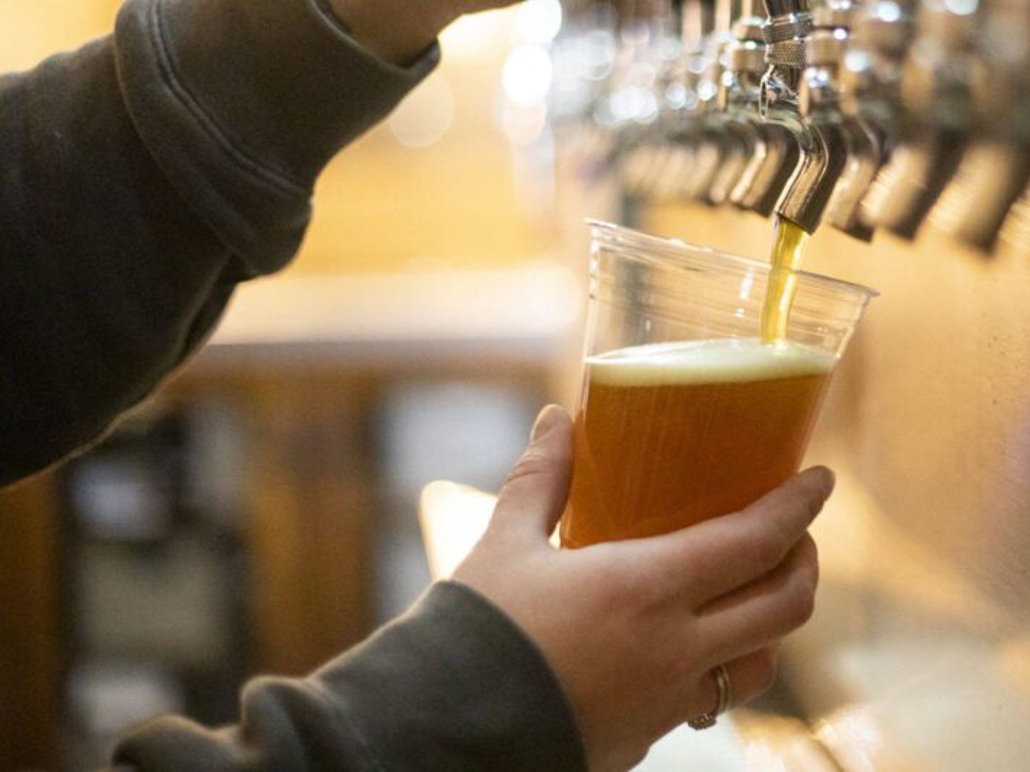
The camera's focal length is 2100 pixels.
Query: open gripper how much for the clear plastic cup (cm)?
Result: 11.0
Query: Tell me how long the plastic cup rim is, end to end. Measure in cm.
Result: 9.8
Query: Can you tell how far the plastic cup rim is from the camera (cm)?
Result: 69.1
